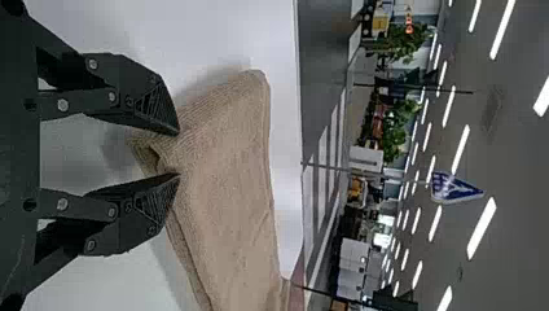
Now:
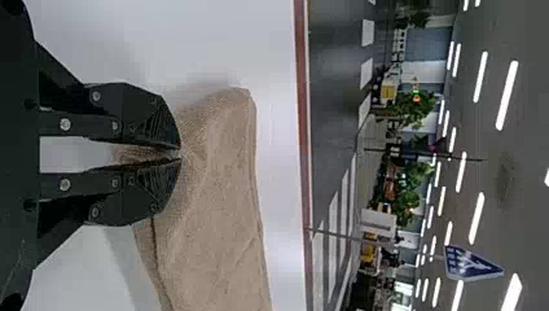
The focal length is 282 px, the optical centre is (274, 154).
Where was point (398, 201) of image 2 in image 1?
[385, 138]
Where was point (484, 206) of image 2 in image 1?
[469, 139]
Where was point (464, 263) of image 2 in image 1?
[448, 187]
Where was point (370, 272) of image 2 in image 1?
[357, 205]
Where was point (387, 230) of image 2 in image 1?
[374, 165]
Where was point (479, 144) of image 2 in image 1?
[471, 75]
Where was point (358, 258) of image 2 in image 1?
[345, 193]
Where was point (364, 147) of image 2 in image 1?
[354, 81]
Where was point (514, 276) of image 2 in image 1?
[490, 199]
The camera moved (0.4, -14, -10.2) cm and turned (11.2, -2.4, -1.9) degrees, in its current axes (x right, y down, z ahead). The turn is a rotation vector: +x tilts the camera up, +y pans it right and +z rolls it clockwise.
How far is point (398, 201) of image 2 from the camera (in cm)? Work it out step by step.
Match in image 1: (385, 138)
Lens distortion: small
With the camera's turn undone = (385, 138) rotated by (-11.2, 2.4, 1.9) degrees = (400, 198)
Shift in y = 198 − 201 = -3 px, too small to triangulate
Depth by eye ≈ 1083.8 cm
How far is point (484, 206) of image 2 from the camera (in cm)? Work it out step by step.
Match in image 1: (469, 139)
Lens distortion: small
With the camera's turn undone = (469, 139) rotated by (-11.2, 2.4, 1.9) degrees = (489, 202)
Shift in x = 489 − 484 = 5 px, too small to triangulate
Depth by eye ≈ 581.5 cm
